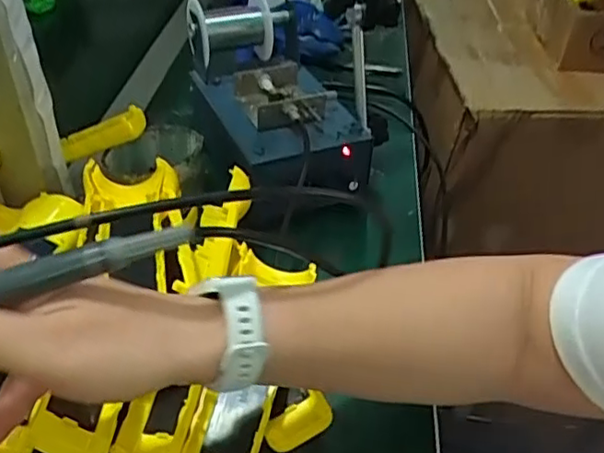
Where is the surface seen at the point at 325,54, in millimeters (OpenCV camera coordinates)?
(29, -211, 766)

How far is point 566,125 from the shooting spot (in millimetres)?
620

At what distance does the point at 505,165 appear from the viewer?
2.117 ft

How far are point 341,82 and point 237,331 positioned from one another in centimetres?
48.1

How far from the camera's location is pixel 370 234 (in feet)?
1.822

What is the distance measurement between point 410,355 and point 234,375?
0.094m

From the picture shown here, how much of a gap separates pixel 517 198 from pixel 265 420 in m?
0.414

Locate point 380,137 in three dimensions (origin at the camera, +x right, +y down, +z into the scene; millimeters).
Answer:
(72, -81, 570)

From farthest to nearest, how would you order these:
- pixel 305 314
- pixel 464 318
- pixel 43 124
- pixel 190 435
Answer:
pixel 43 124 → pixel 190 435 → pixel 464 318 → pixel 305 314

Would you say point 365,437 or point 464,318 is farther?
point 365,437

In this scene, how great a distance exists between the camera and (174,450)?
1.168 ft

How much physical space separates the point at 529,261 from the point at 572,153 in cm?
33.2

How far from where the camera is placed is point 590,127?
62.6 centimetres

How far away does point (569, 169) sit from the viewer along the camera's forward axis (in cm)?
64.6

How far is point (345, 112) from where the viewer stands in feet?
1.802

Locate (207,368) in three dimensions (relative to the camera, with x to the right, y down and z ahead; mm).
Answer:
(-41, 62, 272)

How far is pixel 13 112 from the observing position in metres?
0.440

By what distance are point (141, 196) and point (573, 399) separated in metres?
0.307

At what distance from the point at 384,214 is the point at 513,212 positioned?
204 mm

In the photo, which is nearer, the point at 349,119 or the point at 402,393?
the point at 402,393

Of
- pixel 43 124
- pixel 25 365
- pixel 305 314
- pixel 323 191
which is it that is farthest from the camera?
pixel 323 191

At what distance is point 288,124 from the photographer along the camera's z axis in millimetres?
518

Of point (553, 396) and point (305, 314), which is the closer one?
point (305, 314)
